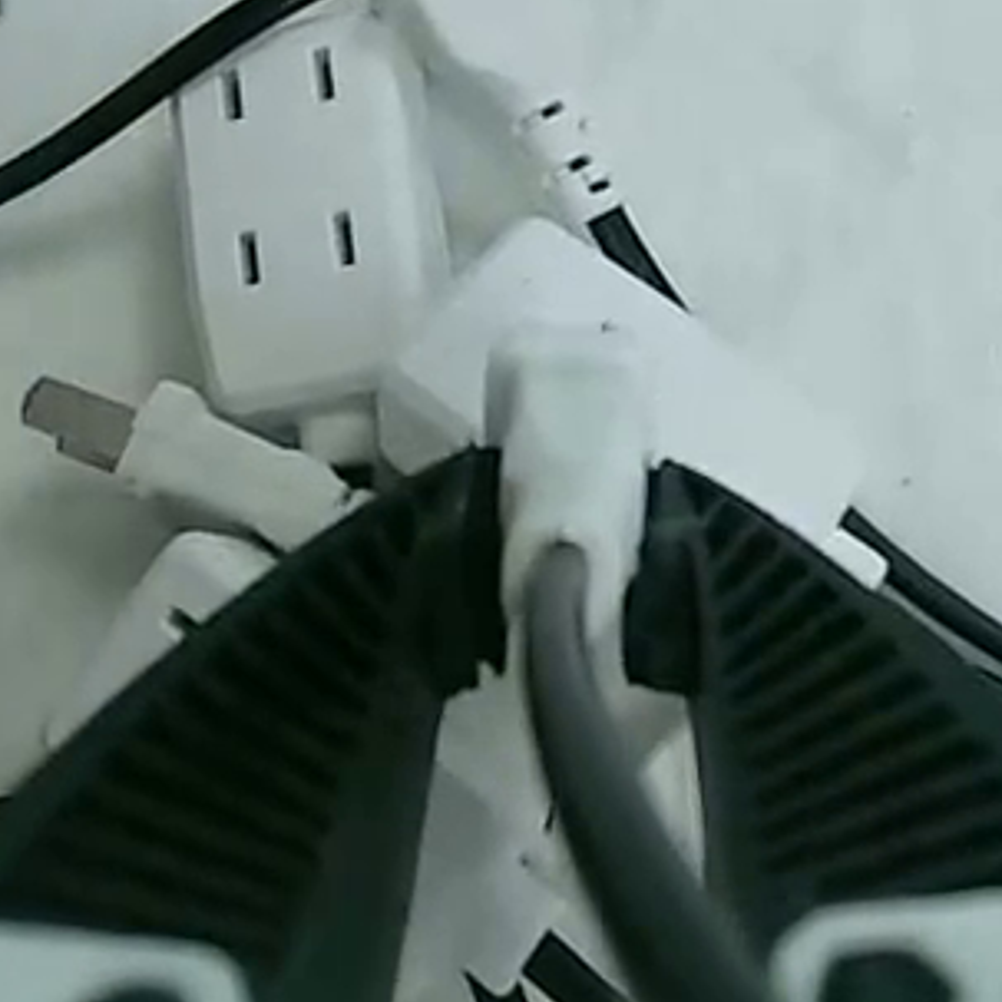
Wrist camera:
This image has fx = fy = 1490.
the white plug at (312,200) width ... 31mm.
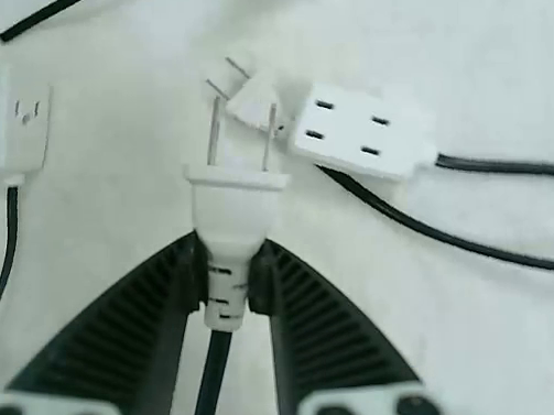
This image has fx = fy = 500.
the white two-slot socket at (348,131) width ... 30mm.
